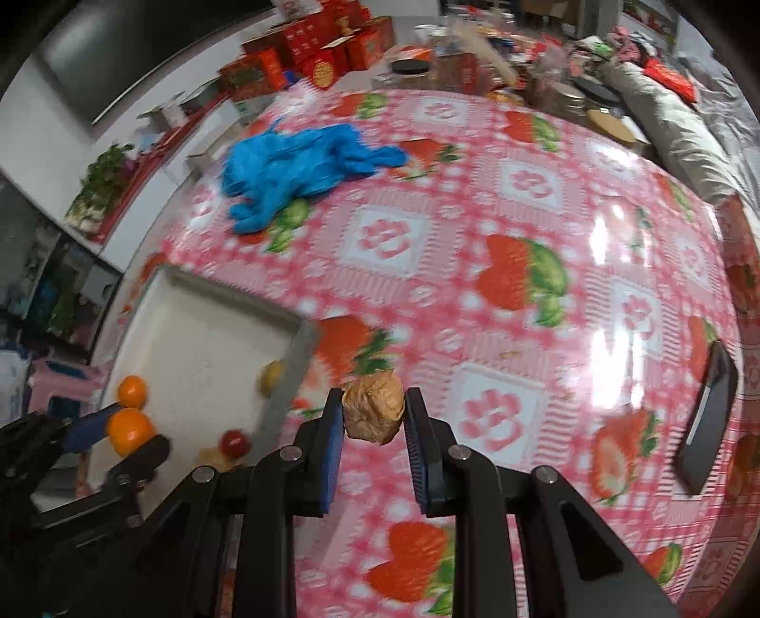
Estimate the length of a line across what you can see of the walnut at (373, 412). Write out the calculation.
Actual size ≈ 2.9 cm
Endpoints: (371, 373), (376, 444)
Size in the image = sqrt((376 - 371)^2 + (444 - 373)^2) = 71 px
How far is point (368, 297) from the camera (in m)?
0.235
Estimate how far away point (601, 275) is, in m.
0.206
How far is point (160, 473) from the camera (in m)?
0.201
